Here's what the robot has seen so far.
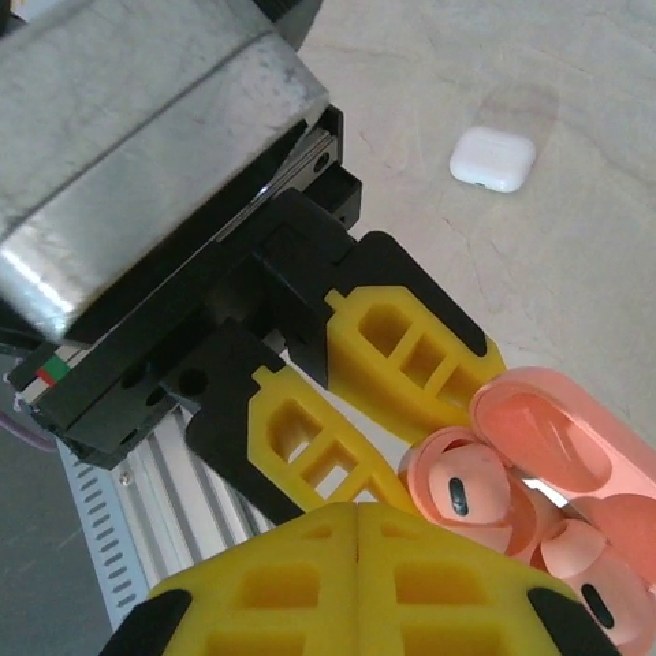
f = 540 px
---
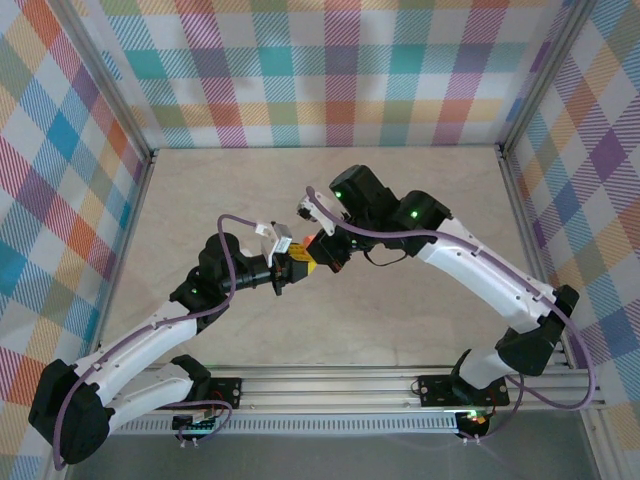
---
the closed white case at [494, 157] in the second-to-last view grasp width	0.057 meters.
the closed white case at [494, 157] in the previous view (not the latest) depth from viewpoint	0.399 meters.
